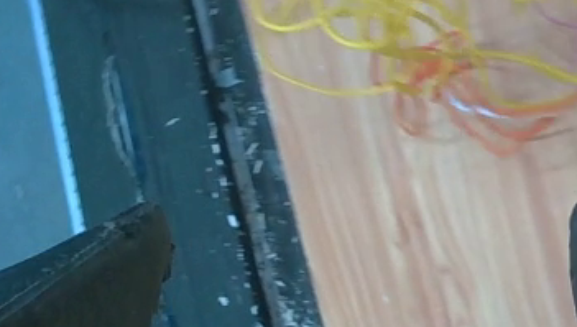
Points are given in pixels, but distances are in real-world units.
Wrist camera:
The Euclidean distance from pixel 521,285 to pixel 370,137 measures 10 centimeters.
The Euclidean distance from pixel 423,140 to pixel 544,216 measures 7 centimeters.
The Euclidean distance from pixel 133,112 to pixel 76,324 measures 33 centimeters.
The z-distance from the camera to pixel 370,137 is 34 centimeters.
Measured from the camera, pixel 423,140 is 32 centimeters away.
The depth at pixel 544,216 is 29 centimeters.
In the depth comparison of pixel 337,78 and pixel 133,112, the closer one is pixel 337,78.
